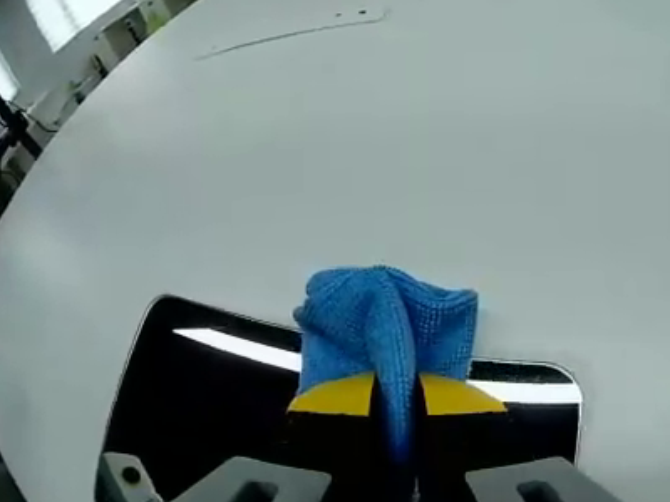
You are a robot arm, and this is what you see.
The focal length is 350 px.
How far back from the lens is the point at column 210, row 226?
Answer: 8.9 inches or so.
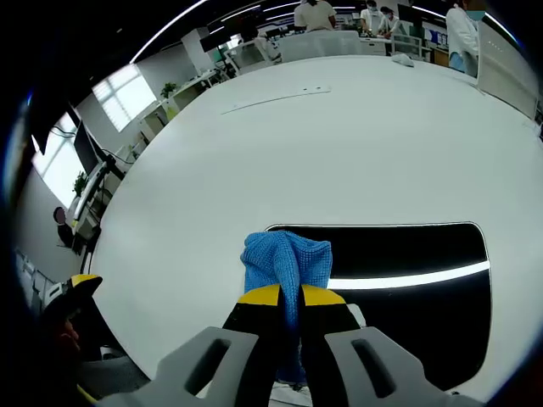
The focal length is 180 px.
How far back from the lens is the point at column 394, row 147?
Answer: 7.5 inches or so.
